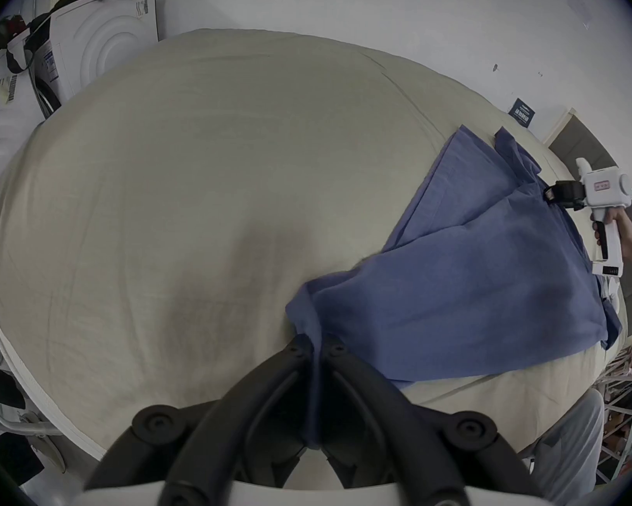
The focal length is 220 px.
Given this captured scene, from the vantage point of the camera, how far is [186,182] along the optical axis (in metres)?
0.157

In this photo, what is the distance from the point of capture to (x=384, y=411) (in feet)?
0.181

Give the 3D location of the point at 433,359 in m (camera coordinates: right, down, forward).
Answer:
(0.089, 0.081, 0.139)

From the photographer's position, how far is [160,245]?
0.428 ft

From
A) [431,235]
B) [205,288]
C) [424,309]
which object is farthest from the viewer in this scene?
[431,235]

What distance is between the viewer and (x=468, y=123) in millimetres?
335

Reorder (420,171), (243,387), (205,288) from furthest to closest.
(420,171)
(205,288)
(243,387)

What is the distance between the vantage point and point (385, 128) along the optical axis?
23.6 cm

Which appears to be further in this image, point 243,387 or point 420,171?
point 420,171

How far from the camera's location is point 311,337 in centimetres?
10.9

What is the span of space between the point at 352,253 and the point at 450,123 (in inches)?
13.87

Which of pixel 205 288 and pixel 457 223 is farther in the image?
pixel 457 223

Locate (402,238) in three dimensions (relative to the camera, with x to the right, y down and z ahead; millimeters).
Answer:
(68, -11, 165)

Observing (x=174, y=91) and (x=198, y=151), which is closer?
(x=198, y=151)

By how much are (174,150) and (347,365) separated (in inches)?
8.96

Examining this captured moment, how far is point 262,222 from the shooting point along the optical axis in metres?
0.151

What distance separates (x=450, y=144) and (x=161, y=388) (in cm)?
40.3

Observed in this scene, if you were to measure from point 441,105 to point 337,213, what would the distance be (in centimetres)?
41.2

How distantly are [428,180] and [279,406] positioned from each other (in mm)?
231

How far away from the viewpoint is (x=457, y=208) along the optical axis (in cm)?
19.5

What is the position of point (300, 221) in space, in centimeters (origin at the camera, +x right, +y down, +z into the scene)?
(-1.1, -2.2, 15.6)

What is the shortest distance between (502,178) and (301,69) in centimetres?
38.0

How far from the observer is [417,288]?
0.498 feet
